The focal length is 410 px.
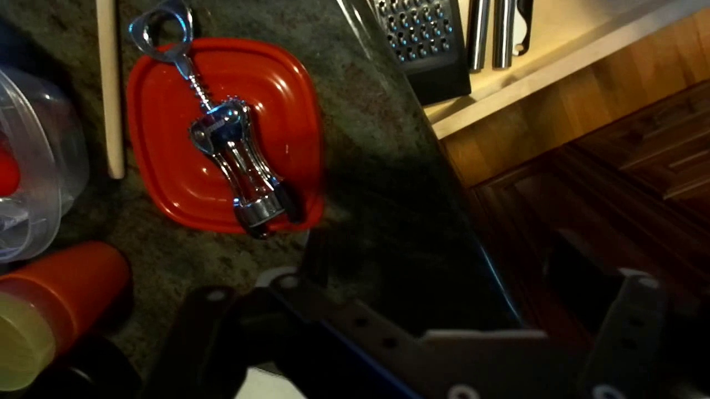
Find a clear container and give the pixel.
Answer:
(61, 160)

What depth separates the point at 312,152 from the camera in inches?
12.69

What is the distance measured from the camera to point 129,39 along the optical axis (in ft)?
1.040

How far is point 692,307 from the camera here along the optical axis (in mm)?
112

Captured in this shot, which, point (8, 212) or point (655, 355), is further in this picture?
point (8, 212)

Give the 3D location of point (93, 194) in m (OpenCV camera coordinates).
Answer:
(-0.243, -0.006, 0.374)

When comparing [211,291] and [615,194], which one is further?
[615,194]

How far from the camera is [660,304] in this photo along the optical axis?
10.4 cm

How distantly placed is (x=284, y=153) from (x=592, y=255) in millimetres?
243

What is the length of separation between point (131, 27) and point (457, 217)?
292 mm

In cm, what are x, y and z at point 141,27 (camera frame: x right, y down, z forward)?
(-16.0, -12.9, 30.2)

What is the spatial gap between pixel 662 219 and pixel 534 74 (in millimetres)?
433

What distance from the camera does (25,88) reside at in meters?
0.285

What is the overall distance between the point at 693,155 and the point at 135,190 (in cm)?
90.0

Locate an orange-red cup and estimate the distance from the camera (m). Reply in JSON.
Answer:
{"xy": [83, 282], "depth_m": 0.341}

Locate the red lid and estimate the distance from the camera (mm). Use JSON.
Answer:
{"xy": [280, 88], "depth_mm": 309}

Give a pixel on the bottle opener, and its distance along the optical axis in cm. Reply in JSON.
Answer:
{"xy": [229, 124], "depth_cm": 30.5}

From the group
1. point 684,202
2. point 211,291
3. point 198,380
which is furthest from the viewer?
point 684,202

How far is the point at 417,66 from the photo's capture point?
1.359ft

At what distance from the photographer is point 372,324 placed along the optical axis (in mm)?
90

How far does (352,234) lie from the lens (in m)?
0.357
